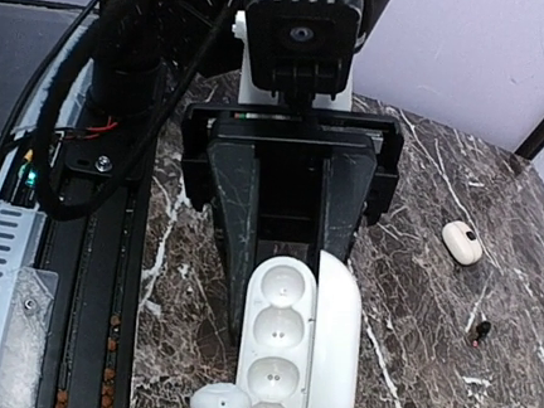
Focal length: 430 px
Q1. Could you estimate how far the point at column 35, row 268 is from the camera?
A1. Around 27.1 centimetres.

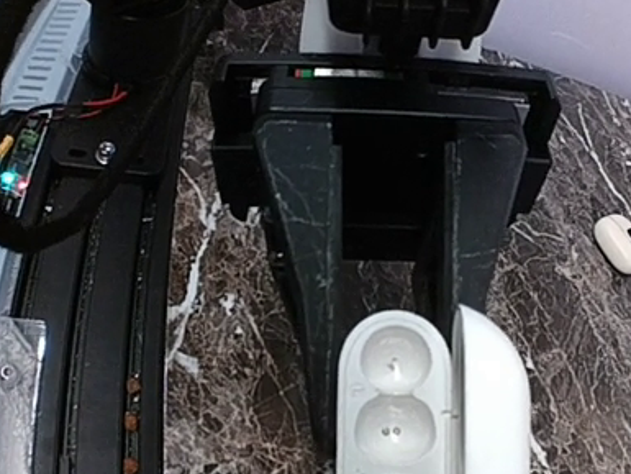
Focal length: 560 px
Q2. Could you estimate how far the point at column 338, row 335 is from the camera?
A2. Around 12.0 centimetres.

